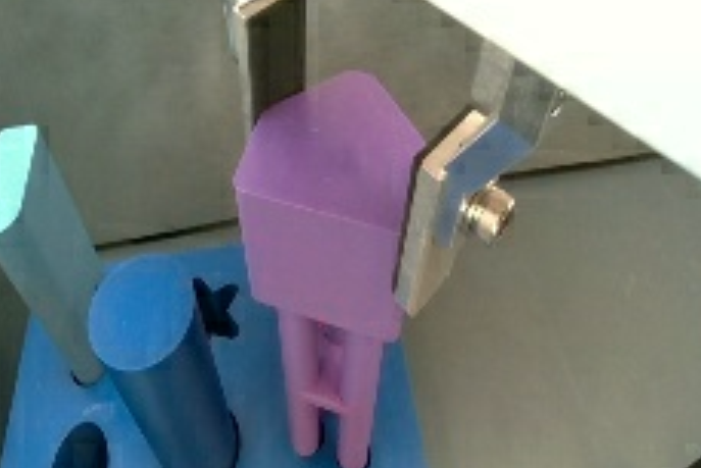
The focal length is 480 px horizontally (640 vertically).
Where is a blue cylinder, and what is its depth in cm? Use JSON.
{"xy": [148, 331], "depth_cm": 17.6}
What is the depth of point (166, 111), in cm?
37.4
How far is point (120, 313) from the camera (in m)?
0.180
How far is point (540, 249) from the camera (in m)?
0.377
